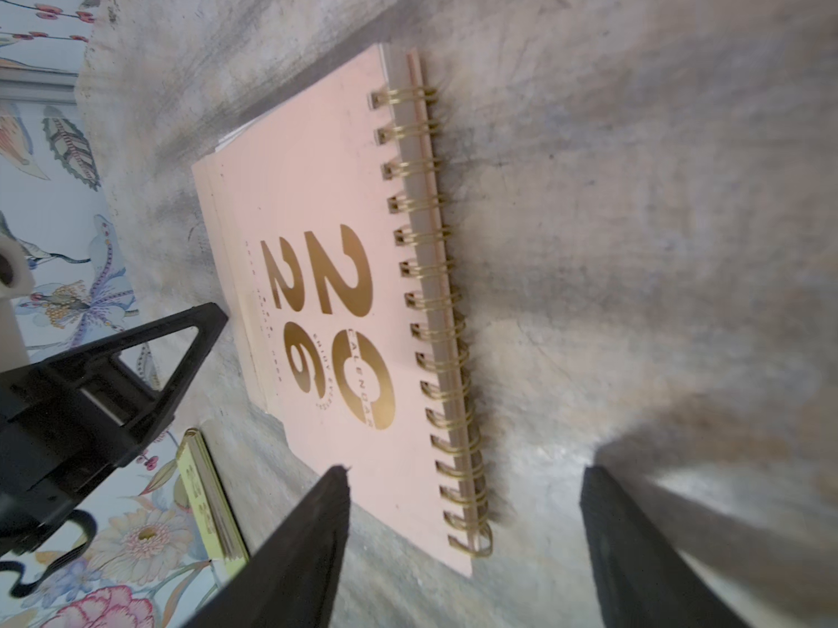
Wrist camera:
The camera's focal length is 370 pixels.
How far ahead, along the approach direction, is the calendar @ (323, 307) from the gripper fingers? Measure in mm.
61
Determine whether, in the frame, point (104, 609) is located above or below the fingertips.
below
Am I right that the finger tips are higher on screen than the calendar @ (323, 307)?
no
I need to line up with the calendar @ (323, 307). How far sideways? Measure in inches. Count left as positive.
2.2
